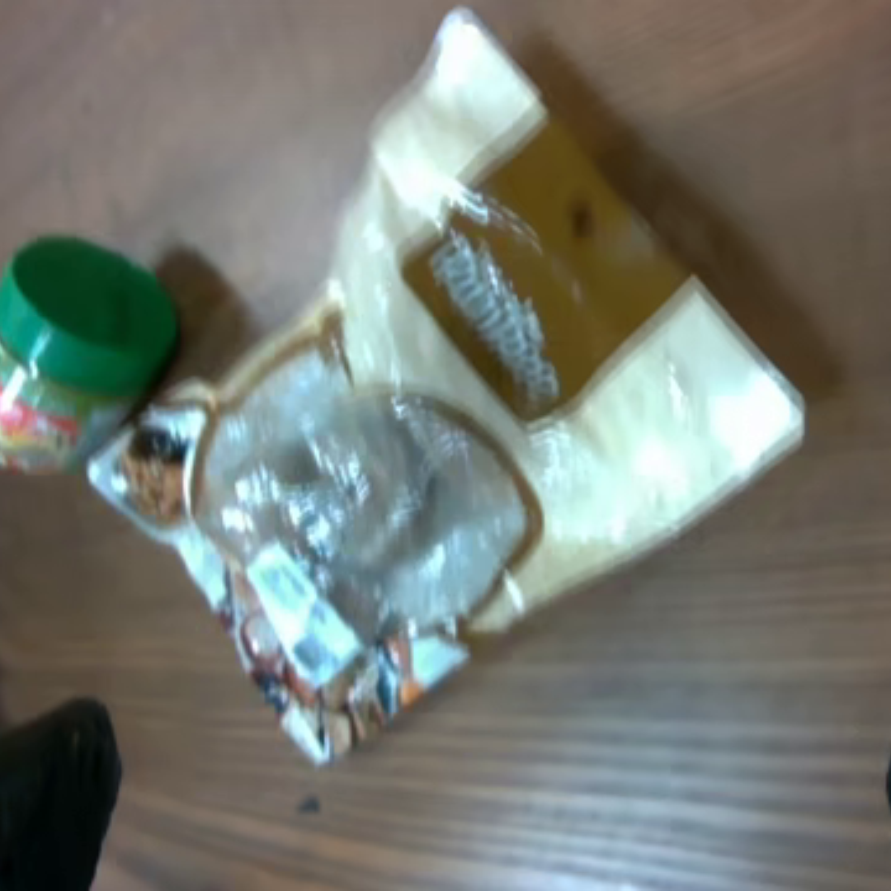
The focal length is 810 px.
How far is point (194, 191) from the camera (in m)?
0.33
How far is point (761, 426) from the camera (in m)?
0.20
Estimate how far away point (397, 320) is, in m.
0.24
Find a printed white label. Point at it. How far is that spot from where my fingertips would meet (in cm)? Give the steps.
Where the fingertips would meet: pixel (503, 738), depth ≈ 9.5 cm
Printed white label: pixel (322, 644), depth ≈ 28.1 cm
Forward = object depth - fingertip depth = 28.1 - 9.5 = 18.6 cm
Right of the fingertips ≈ -6.3 cm
Down from the fingertips ≈ 3.6 cm
Distance = √(forward² + right² + down²) = √(18.6² + (-6.3)² + 3.6²) = 20.0 cm
